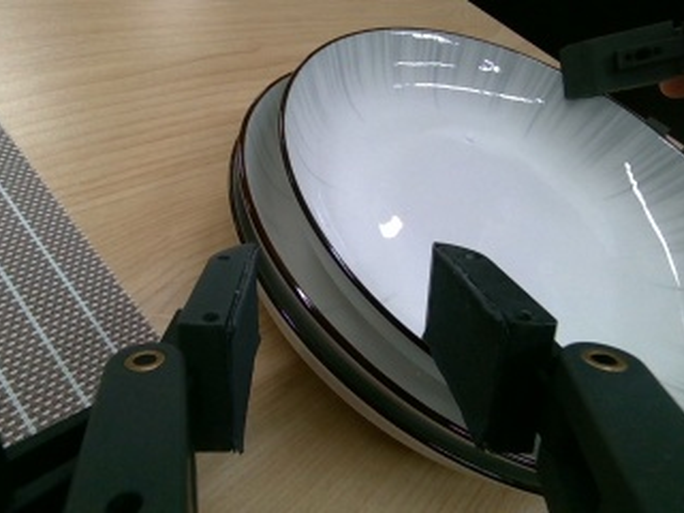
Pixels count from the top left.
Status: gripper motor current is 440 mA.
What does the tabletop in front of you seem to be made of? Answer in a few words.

Light wood or wood-effect laminate

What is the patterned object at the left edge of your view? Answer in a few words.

A woven-look placemat

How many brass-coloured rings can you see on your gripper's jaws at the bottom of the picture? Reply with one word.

Two

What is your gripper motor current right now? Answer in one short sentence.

My gripper motor current is 440 mA.

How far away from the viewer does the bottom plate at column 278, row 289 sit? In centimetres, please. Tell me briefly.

Around 10.5cm.

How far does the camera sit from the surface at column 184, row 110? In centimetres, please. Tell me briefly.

About 20.3cm.

